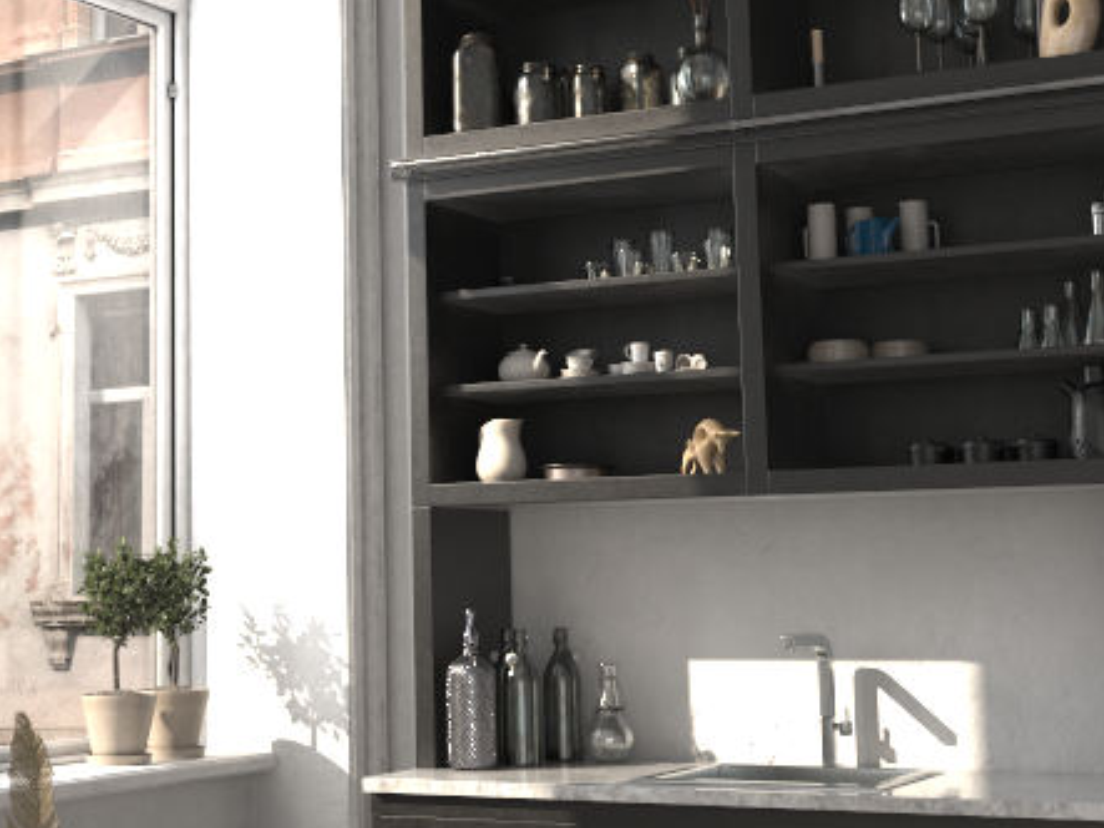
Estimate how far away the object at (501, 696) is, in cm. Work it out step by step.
Edges: (502, 628), (502, 766)
Real size ≈ 31.9 cm
Size in pixels = 766 - 628 = 138 px
Focal length ≈ 2210 px
Depth = focal length × real size / size in pixels = 2210 × 31.9 / 138 = 510.9 cm
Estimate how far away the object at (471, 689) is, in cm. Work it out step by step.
Edges: (472, 610), (471, 769)
Real size ≈ 35.5 cm
Size in pixels = √((472 - 471)² + (769 - 610)²) = 159 px
Depth = focal length × real size / size in pixels = 2210 × 35.5 / 159 = 493.4 cm
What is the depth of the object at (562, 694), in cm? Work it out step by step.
Edges: (557, 626), (564, 763)
Real size ≈ 31.7 cm
Size in pixels = √((564 - 557)² + (763 - 626)²) = 137 px
Depth = focal length × real size / size in pixels = 2210 × 31.7 / 137 = 511.4 cm
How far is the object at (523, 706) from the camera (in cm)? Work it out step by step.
Edges: (517, 629), (523, 767)
Real size ≈ 31.1 cm
Size in pixels = √((523 - 517)² + (767 - 629)²) = 138 px
Depth = focal length × real size / size in pixels = 2210 × 31.1 / 138 = 498.1 cm
